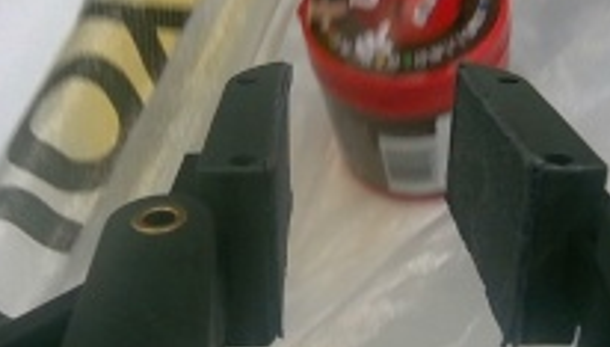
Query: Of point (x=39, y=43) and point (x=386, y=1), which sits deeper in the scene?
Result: point (x=39, y=43)
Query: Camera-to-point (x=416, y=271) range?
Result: 22.7 cm
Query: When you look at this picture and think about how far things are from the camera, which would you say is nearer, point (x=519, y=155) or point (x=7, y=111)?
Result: point (x=519, y=155)
